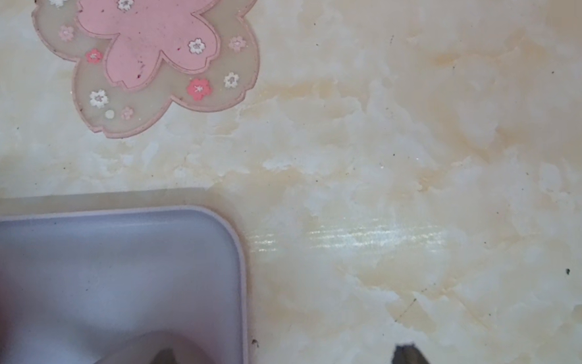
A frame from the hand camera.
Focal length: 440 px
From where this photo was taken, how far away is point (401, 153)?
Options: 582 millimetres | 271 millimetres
271 millimetres
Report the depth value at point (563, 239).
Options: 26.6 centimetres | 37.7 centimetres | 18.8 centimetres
26.6 centimetres
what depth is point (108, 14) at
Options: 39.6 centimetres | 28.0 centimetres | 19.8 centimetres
28.0 centimetres
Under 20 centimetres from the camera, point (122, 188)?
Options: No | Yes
No
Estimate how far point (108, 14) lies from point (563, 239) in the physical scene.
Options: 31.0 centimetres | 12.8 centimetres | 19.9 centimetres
31.0 centimetres
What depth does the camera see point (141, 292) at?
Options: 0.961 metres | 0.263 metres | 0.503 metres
0.263 metres
